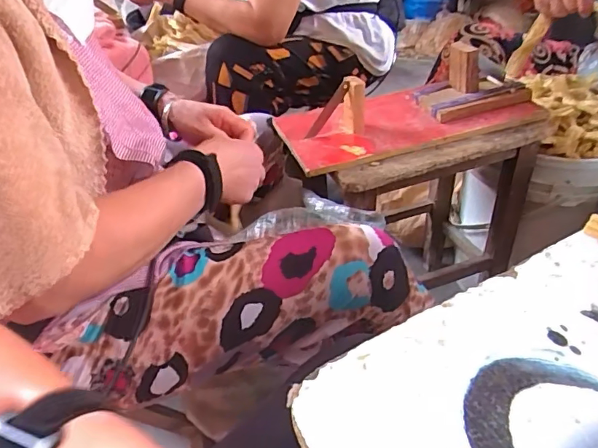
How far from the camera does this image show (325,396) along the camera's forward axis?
1.082 feet

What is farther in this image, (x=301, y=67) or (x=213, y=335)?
(x=301, y=67)

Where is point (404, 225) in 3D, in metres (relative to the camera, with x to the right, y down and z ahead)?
(0.237, 0.003, 1.122)

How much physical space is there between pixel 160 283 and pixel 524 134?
540 mm

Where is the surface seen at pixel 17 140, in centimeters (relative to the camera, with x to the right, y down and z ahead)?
(-19.4, -5.8, 34.5)

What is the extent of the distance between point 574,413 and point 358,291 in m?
0.26

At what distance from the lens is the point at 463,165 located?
2.313 ft

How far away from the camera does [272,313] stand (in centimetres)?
52.8

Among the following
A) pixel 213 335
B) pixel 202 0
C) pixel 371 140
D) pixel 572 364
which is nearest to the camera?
pixel 572 364

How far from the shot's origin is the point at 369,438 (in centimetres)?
30.4

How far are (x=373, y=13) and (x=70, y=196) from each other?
3.366 feet

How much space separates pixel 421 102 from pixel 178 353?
0.53 metres

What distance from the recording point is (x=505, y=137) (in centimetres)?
71.4

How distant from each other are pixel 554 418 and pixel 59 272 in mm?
335

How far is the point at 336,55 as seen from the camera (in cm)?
117.2

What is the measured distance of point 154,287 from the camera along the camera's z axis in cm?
51.6

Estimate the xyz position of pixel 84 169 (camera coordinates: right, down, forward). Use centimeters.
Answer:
(-20.0, -5.1, 46.6)

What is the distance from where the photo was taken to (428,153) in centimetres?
69.4

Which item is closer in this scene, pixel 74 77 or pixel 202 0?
pixel 74 77

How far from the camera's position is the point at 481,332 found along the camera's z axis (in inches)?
14.21

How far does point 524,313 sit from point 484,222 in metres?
0.57

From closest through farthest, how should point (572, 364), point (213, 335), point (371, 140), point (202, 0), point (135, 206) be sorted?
point (572, 364)
point (135, 206)
point (213, 335)
point (371, 140)
point (202, 0)

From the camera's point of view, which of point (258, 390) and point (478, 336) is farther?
point (258, 390)
